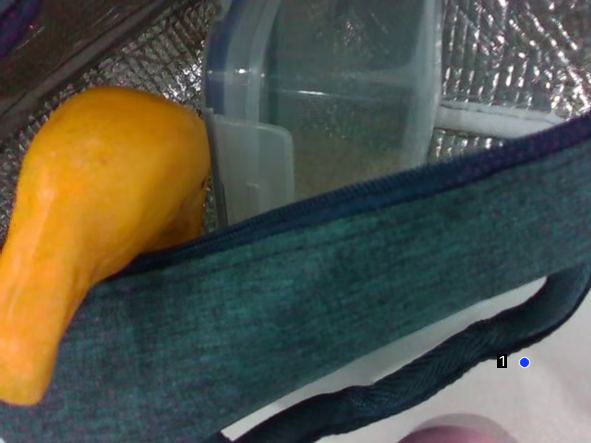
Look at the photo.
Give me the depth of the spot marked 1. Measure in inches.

The range from the camera to the spot marked 1 is 8.7 inches.

